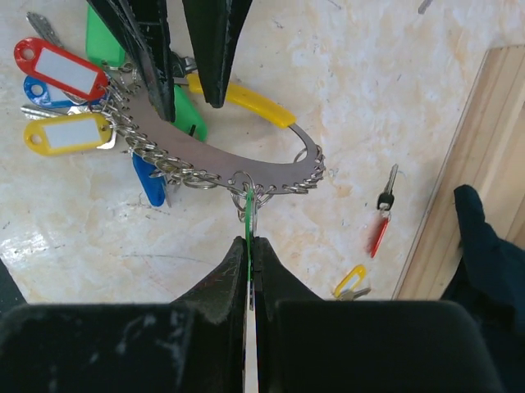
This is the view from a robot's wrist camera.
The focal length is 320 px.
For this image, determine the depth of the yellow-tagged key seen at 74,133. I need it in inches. Roughly 7.6in.
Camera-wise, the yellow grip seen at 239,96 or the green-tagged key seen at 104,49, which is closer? That would be the green-tagged key.
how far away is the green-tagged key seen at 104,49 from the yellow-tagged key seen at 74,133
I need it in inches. Somewhere around 2.1in.
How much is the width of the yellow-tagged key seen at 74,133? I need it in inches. Approximately 0.9in.
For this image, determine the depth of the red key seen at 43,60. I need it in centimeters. The depth is 18.1cm.
